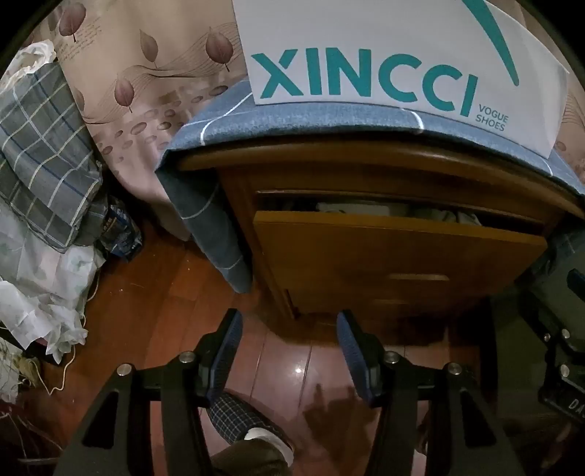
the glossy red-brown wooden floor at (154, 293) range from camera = 63.2 centimetres
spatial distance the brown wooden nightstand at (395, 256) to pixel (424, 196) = 7.2 centimetres
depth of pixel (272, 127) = 11.0 centimetres
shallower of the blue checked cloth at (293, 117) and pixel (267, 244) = The blue checked cloth at (293, 117)
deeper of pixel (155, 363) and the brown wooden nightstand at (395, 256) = Pixel (155, 363)
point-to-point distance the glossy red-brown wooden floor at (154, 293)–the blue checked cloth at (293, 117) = 71.6 centimetres
